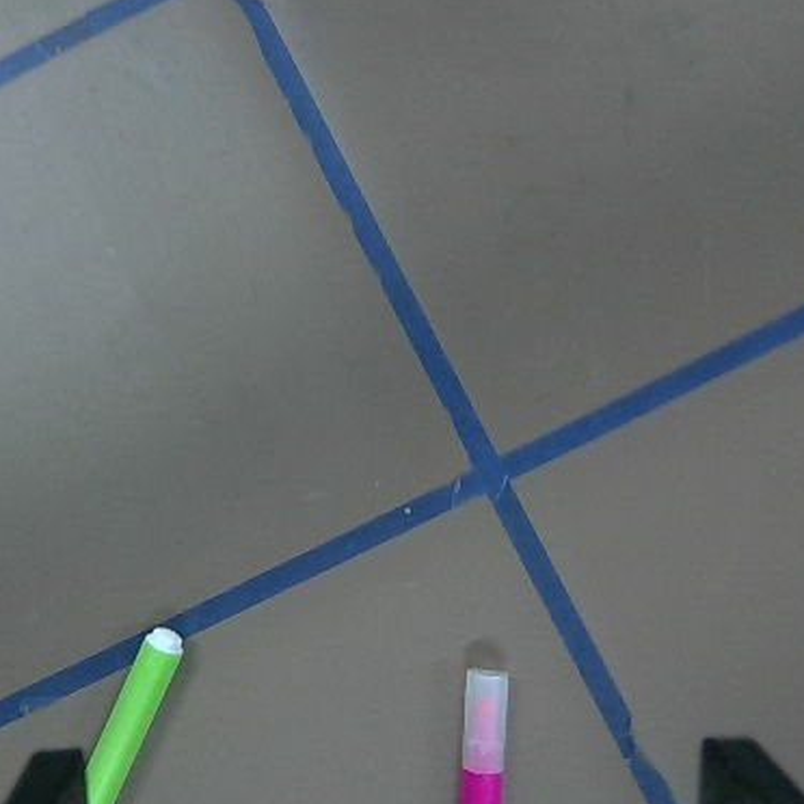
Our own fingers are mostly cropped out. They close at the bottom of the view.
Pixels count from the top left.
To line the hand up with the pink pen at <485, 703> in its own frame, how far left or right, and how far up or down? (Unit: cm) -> Right by 5.1 centimetres and down by 7.5 centimetres
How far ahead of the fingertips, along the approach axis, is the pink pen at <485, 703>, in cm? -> 20.5 centimetres
